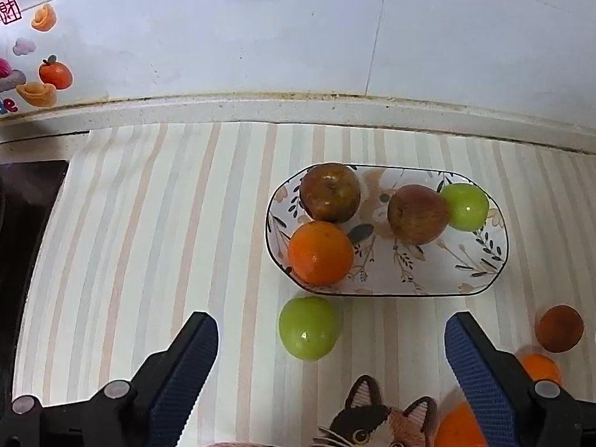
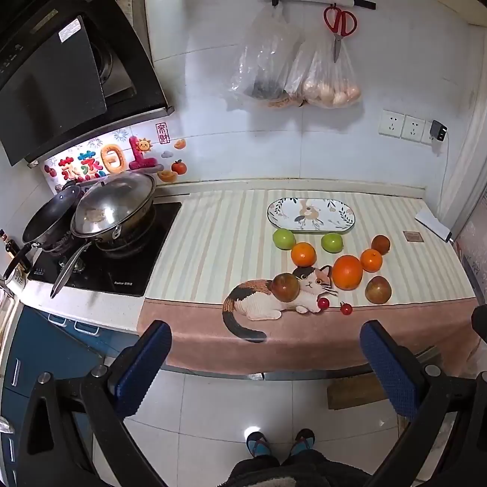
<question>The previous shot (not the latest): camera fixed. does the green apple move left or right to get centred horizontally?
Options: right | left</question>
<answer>left</answer>
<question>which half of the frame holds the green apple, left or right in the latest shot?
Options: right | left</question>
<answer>right</answer>
